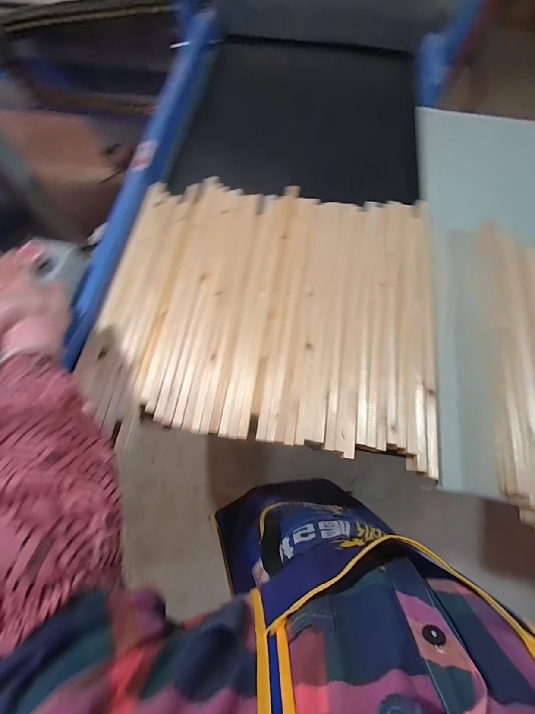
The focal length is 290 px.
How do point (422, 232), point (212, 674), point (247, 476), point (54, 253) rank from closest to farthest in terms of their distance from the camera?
point (212, 674) → point (54, 253) → point (422, 232) → point (247, 476)

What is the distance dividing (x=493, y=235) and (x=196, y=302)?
590 mm

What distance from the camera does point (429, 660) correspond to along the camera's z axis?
167 millimetres

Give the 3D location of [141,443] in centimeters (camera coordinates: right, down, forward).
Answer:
(-55.2, 37.7, 126.6)

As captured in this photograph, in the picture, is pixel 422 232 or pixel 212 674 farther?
pixel 422 232

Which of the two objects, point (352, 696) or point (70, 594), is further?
point (70, 594)

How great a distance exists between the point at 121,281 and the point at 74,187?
5.980 feet

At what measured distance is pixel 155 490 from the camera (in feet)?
4.052

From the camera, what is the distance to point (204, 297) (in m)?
0.528

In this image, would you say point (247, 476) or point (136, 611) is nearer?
point (136, 611)

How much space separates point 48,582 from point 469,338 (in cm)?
62.8

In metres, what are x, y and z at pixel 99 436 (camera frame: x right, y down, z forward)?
(-0.197, 0.092, 0.338)

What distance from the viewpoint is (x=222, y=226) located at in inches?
22.91

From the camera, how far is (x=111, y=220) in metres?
0.551

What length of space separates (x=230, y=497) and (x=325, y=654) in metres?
1.120

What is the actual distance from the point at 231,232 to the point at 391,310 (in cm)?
34.1

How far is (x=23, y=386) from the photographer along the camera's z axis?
300 mm

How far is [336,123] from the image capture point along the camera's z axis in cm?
97.1

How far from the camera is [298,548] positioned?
44.7cm

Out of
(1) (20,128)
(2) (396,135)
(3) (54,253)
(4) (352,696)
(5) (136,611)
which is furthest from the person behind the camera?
(1) (20,128)

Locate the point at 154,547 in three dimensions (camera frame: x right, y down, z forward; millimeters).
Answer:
(-453, 764, 1162)

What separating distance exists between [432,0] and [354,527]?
1240mm

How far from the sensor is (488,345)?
500 millimetres
